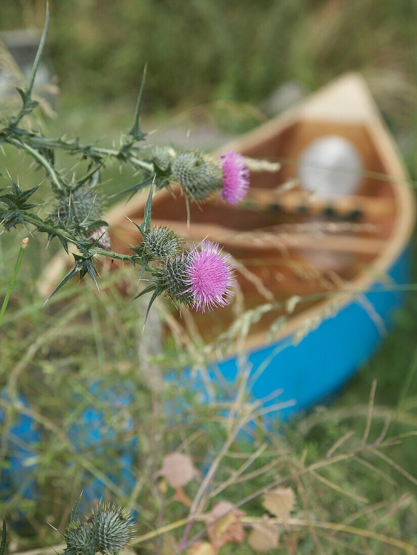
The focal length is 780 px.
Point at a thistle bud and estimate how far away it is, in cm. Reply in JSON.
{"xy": [196, 174], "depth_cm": 45.8}
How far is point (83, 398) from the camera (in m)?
0.595
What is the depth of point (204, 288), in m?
0.405
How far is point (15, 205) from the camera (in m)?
0.415
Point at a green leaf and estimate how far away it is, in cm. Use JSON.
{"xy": [137, 111], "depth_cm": 45.8}
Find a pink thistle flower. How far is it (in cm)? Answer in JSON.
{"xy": [209, 276], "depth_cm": 40.6}
